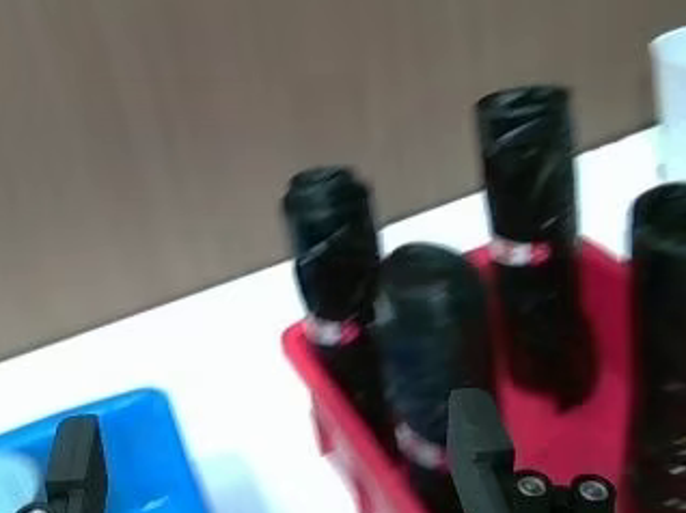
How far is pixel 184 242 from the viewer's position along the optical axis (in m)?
0.587

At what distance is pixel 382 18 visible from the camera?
22.47 inches

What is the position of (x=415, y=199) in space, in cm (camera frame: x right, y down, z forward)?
(5.4, -4.4, 65.5)

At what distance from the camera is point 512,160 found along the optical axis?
403mm

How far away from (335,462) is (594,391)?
14.0 centimetres

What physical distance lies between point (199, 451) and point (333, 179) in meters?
0.193

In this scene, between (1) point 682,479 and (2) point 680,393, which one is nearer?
(2) point 680,393

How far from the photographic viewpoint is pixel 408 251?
0.312 meters

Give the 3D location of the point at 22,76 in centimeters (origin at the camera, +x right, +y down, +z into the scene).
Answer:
(-19.2, -10.7, 48.6)

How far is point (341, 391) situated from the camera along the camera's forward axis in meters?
0.416

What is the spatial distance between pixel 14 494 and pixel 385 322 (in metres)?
0.172

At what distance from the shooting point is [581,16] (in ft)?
2.100

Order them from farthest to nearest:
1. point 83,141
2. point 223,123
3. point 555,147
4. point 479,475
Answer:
point 223,123, point 83,141, point 555,147, point 479,475

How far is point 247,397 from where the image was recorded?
0.515m

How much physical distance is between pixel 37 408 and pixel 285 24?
29.1cm

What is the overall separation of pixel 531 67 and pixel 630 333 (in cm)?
34.3

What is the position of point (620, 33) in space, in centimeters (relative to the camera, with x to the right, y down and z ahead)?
(21.2, -17.2, 66.2)

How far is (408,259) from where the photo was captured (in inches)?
12.08

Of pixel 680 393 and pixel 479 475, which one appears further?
pixel 680 393

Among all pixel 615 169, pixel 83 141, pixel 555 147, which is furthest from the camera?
pixel 615 169

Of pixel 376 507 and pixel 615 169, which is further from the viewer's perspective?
pixel 615 169

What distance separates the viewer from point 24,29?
473mm

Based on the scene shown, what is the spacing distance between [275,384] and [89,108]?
0.670 ft
